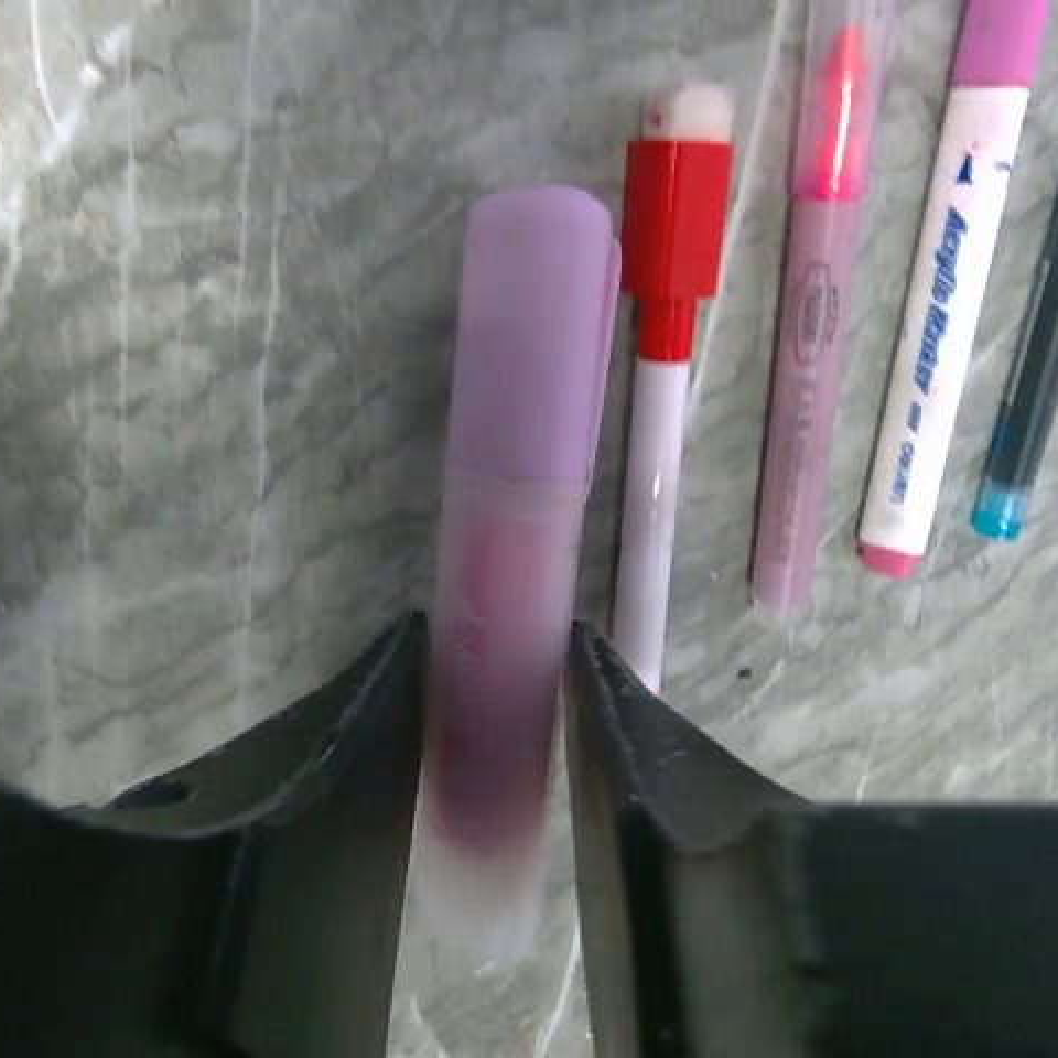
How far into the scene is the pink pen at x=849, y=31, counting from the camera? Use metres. Roughly 0.139 m
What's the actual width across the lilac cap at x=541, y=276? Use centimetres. Roughly 2.2 cm
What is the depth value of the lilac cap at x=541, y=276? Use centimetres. Roughly 11.7 cm
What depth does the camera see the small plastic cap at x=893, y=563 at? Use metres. Roughly 0.179 m
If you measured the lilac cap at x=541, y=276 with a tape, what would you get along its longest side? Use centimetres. Roughly 4.0 cm
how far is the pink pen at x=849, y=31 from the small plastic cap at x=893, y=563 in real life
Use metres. Roughly 0.099 m
